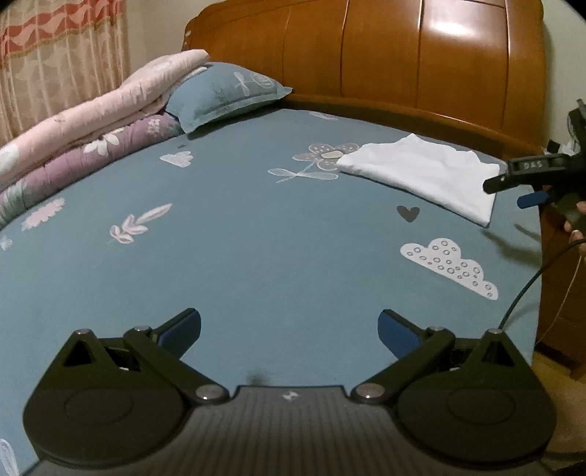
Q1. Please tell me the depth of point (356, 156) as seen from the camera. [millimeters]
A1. 487mm

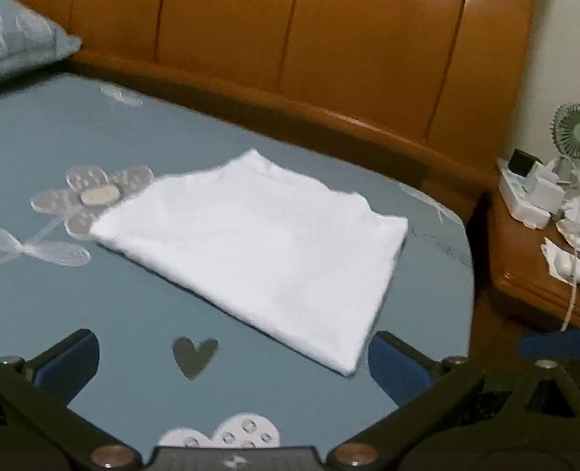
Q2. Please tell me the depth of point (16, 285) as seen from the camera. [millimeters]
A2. 317mm

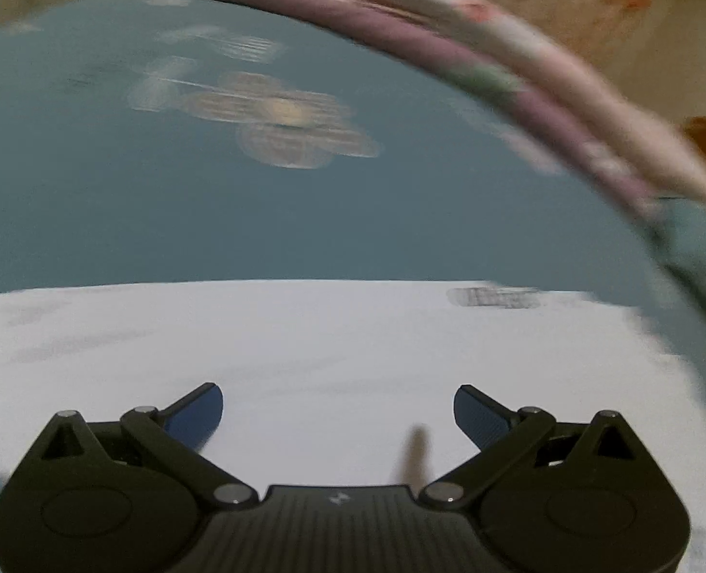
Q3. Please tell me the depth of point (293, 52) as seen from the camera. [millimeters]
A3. 464mm

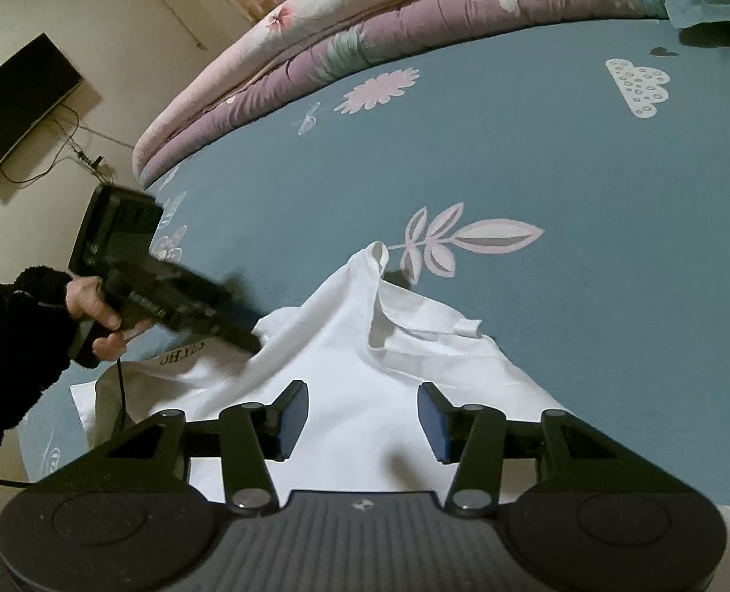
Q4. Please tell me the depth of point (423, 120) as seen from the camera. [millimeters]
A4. 407mm

